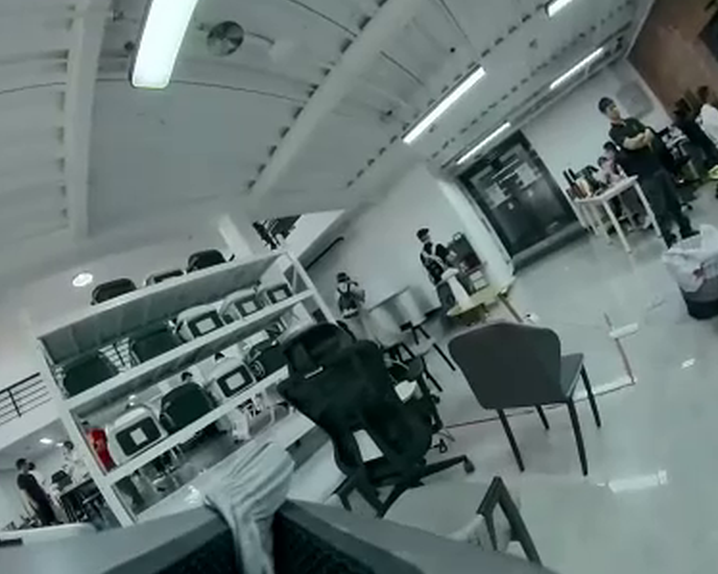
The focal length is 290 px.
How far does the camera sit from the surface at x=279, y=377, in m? 1.821 m
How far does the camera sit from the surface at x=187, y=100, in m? 1.732 m
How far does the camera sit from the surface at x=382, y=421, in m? 1.278 m
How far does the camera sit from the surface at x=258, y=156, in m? 2.858 m
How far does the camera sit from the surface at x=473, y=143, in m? 5.367 m
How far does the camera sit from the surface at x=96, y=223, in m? 1.824 m
